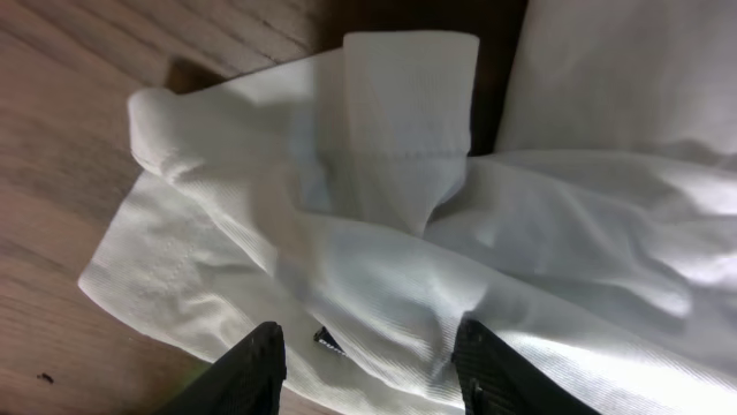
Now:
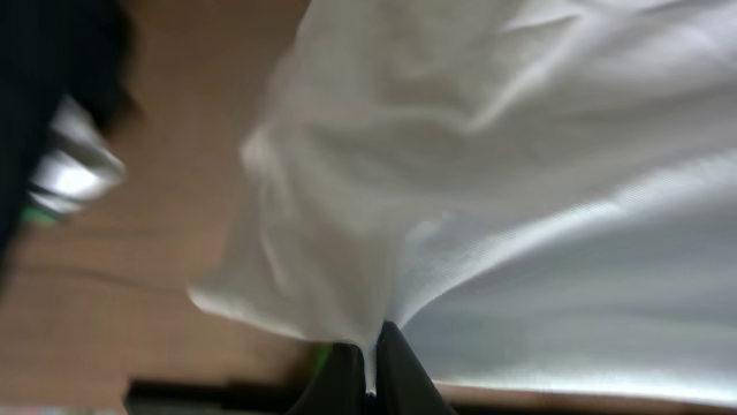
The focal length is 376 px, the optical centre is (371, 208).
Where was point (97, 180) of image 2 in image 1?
out of view
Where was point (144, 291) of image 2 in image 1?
out of view
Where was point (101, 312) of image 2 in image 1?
out of view
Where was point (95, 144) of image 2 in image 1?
out of view
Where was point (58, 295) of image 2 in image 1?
out of view
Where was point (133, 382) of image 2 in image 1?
out of view
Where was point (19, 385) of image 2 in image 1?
out of view
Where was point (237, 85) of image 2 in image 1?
out of view
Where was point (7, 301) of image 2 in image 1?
out of view
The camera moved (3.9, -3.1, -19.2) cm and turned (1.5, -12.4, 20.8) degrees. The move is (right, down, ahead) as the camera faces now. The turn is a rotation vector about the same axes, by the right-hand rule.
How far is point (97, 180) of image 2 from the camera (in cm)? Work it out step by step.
In image 1: out of view, so can't triangulate
Depth by eye ≈ 21.8 cm
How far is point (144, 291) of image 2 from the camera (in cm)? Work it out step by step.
In image 1: out of view, so can't triangulate
Depth by eye ≈ 33.4 cm
